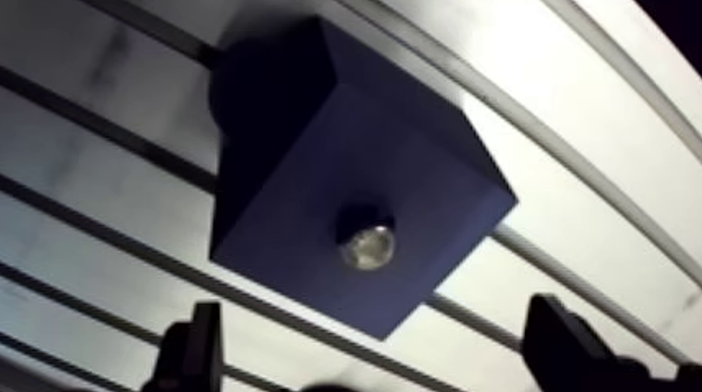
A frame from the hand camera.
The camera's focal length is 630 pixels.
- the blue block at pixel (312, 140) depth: 18.4 centimetres
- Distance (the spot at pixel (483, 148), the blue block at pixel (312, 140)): 7.6 centimetres
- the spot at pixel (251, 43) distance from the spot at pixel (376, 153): 7.8 centimetres
